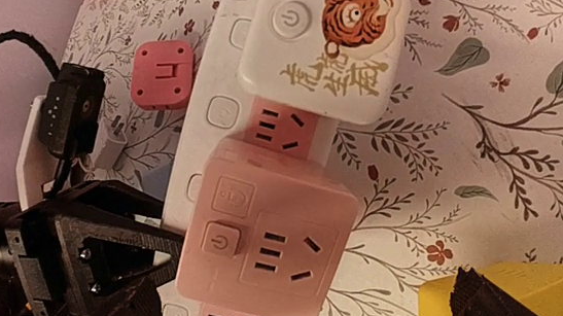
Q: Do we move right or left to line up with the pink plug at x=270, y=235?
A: left
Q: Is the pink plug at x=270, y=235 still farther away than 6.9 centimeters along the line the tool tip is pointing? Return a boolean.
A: false
